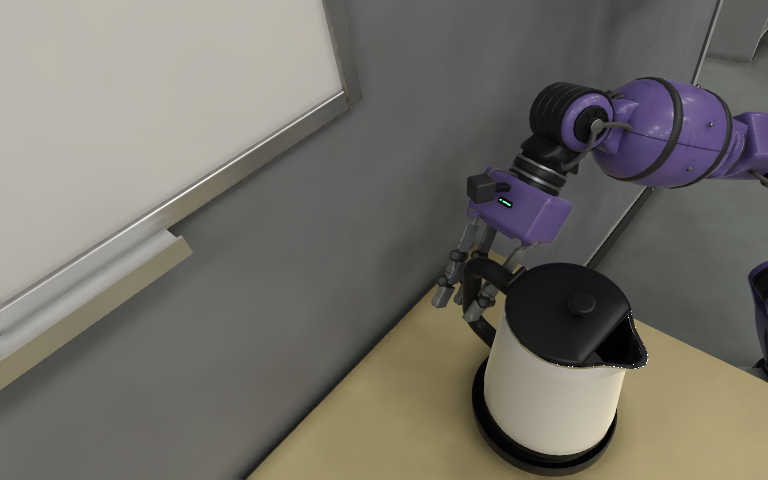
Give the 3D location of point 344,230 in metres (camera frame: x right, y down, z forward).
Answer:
(-0.049, -0.012, 0.589)

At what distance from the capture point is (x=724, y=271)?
5.350ft

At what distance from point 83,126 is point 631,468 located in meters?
0.659

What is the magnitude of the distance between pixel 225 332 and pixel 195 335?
0.036 meters

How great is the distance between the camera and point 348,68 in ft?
1.533

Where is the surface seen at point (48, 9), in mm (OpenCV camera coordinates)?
(-201, -138, 282)

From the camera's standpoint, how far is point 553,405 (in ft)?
1.560

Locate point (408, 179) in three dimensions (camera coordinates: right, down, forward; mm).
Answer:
(34, -83, 647)

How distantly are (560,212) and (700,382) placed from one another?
32.4 cm

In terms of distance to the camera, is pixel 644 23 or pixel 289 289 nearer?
pixel 289 289

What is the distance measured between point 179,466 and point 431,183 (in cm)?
48.4

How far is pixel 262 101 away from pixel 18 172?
188 mm

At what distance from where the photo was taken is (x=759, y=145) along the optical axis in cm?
55.7

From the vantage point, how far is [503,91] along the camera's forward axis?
74.2cm

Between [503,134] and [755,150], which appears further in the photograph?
[503,134]

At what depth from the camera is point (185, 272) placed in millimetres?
441

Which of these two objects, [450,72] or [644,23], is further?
[644,23]

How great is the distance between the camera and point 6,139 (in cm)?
29.3

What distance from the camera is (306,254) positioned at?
555mm

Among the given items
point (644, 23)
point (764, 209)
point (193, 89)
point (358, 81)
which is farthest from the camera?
point (764, 209)

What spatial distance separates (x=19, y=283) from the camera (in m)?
0.331

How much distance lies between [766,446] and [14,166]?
79.3cm

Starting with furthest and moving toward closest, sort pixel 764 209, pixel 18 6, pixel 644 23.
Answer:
1. pixel 764 209
2. pixel 644 23
3. pixel 18 6
